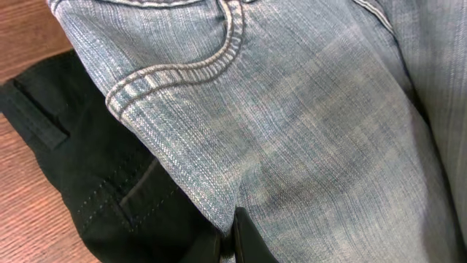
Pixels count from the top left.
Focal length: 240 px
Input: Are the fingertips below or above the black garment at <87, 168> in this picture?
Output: below
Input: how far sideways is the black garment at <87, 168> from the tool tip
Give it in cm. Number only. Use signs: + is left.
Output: 8.0
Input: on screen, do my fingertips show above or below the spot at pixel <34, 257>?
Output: above
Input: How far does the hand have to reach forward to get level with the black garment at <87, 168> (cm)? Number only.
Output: 3.7
